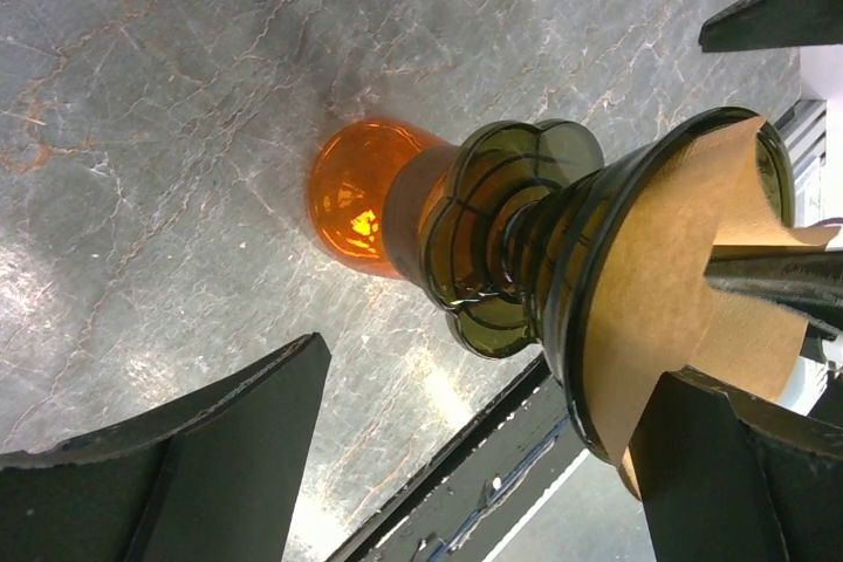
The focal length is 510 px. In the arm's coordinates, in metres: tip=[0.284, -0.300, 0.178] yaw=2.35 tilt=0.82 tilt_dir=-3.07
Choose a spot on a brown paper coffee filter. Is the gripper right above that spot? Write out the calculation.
Brown paper coffee filter: pixel (667, 324)
Where the gripper would land: (468, 345)
Error right in the picture ≈ 0.015 m
Error up in the picture ≈ 0.021 m
Picture right, in the arm's axes = (cos(yaw), sin(yaw)) = (cos(2.35), sin(2.35)) = (-0.703, 0.711)
Picture up, in the arm's axes = (-sin(yaw), cos(yaw)) = (-0.711, -0.703)
Move = error right × picture right + error up × picture up = 0.015 × (-0.703, 0.711) + 0.021 × (-0.711, -0.703) = (-0.025, -0.004) m
Goal = tip + move = (0.284, -0.300) + (-0.025, -0.004) = (0.259, -0.304) m
Distance to move = √((-0.025)² + (-0.004)²) = 0.025 m
Lined up (within 0.02 m)? 0.025 ≥ 0.02, so no
